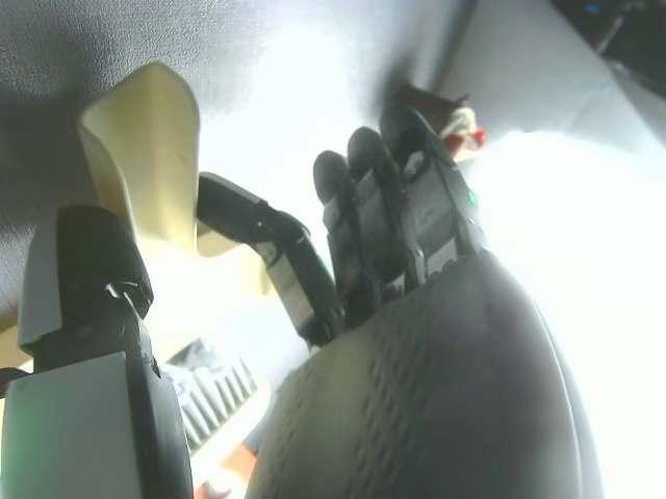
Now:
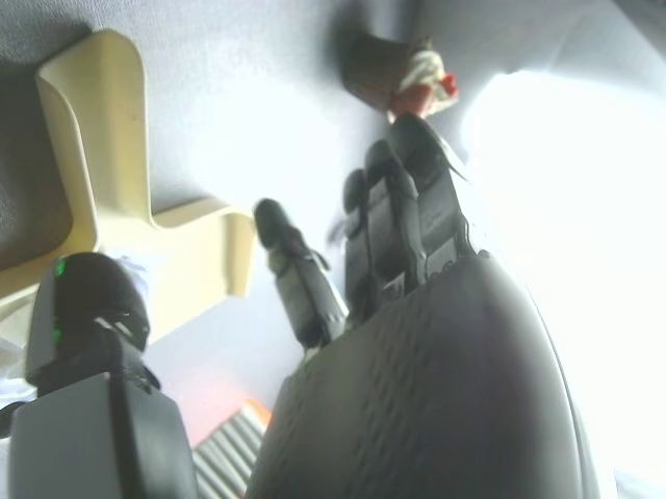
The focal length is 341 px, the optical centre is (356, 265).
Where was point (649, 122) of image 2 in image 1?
[642, 189]
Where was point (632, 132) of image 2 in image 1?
[626, 195]
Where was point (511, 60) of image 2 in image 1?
[528, 122]
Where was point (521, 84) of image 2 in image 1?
[535, 143]
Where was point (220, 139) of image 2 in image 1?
[285, 165]
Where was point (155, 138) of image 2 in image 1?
[240, 160]
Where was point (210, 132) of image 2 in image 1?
[280, 158]
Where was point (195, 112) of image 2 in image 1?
[274, 141]
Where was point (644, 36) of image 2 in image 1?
[645, 119]
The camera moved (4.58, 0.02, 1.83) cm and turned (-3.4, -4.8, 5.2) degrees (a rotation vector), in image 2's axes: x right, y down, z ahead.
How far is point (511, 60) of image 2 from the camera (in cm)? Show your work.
Match in image 1: (528, 122)
Lens distortion: small
Corrected for the turn = (528, 122) rotated by (3.4, 4.8, -5.2) degrees = (555, 72)
Parallax in x = 555 − 511 = 44 px
Pixels from centre = 555 − 356 = 199 px
Depth = (focal length × move right − pixels from centre × move ahead) / parallax = (341 × 4.58 − 199 × 1.83) / 44 = (1561.78 − 364.17) / 44 = 1197.61 / 44 = 27.2 cm
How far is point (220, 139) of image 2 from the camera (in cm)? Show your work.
Match in image 1: (285, 165)
Lens distortion: small
Corrected for the turn = (285, 165) rotated by (3.4, 4.8, -5.2) degrees = (304, 150)
Parallax in x = 304 − 220 = 84 px
Pixels from centre = 304 − 356 = -52 px
Depth = (focal length × move right − pixels from centre × move ahead) / parallax = (341 × 4.58 − (-52) × 1.83) / 84 = (1561.78 − (-95.16)) / 84 = 1656.94 / 84 = 19.7 cm
